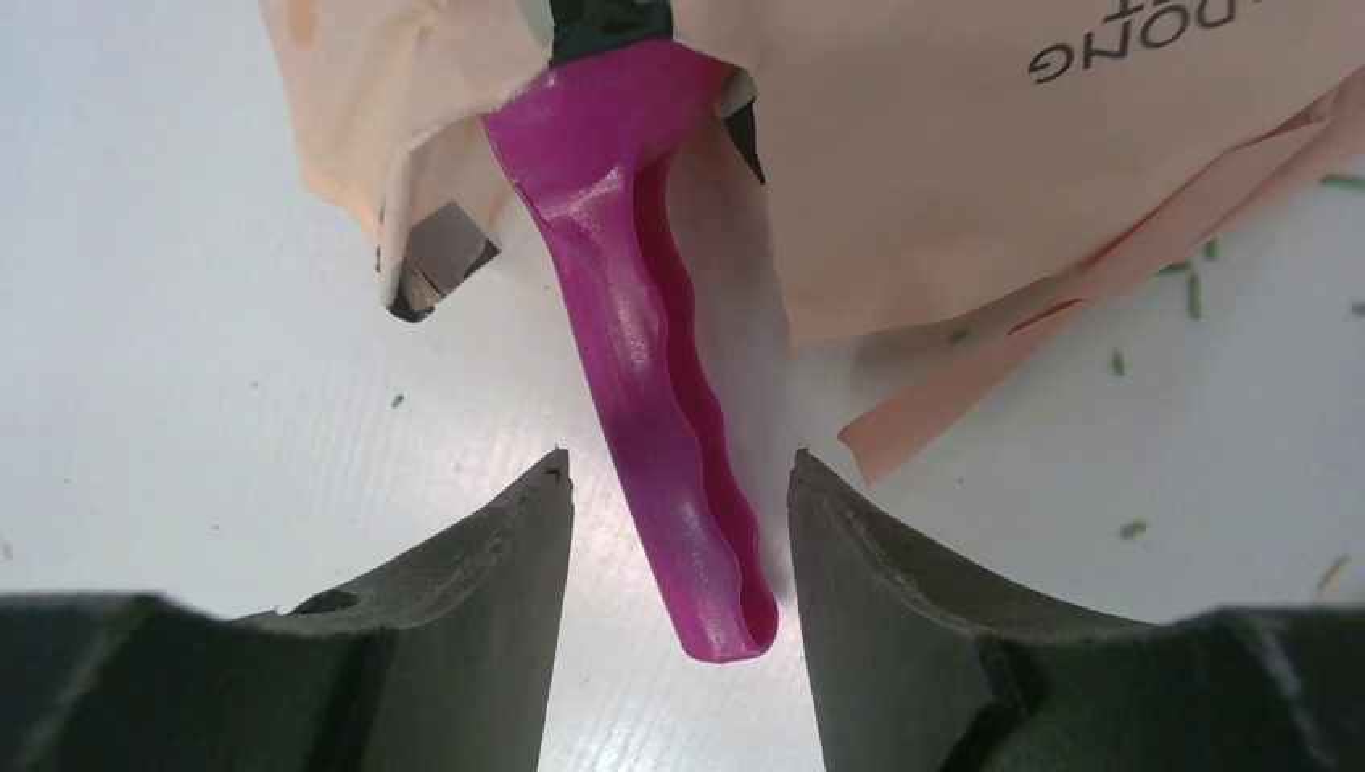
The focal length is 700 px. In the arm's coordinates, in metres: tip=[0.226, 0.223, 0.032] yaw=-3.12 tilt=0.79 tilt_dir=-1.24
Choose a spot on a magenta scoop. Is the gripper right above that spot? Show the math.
Magenta scoop: pixel (594, 124)
Spot straight below the gripper: (680, 464)
Error right in the image ≈ -0.010 m
Error up in the image ≈ 0.066 m
Image right, in the arm's axes = (cos(yaw), sin(yaw)) = (cos(-3.12), sin(-3.12)) = (-1.000, -0.022)
Image up, in the arm's axes = (-sin(yaw), cos(yaw)) = (0.022, -1.000)
Move = error right × image right + error up × image up = -0.010 × (-1.000, -0.022) + 0.066 × (0.022, -1.000) = (0.011, -0.066) m
Goal = tip + move = (0.226, 0.223) + (0.011, -0.066) = (0.237, 0.157) m
Length of the move = √(0.011² + (-0.066)²) = 0.067 m
Lined up (within 0.02 m)? 0.067 ≥ 0.02, so no
